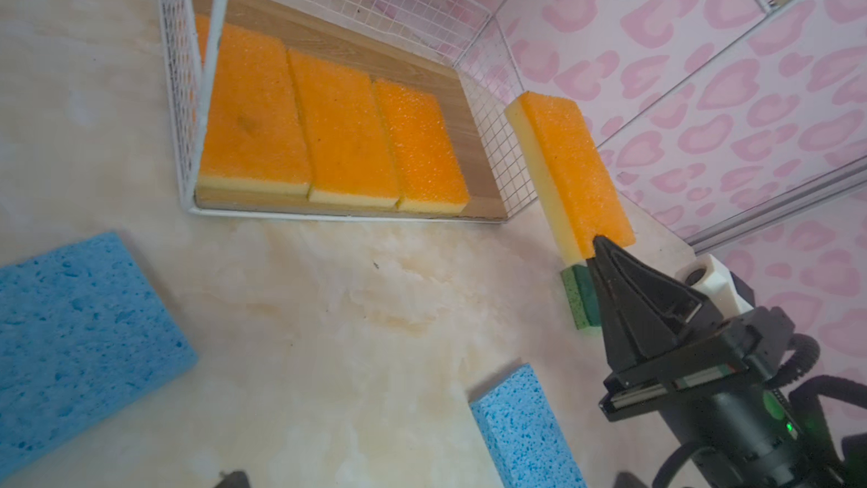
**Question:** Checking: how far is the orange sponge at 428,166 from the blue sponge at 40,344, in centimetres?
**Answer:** ~26.3 cm

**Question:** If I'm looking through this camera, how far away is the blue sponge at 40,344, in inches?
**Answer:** ~6.4 in

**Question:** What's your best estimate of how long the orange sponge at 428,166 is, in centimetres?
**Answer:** ~11.7 cm

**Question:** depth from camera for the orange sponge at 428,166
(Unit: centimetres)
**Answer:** ~32.5 cm

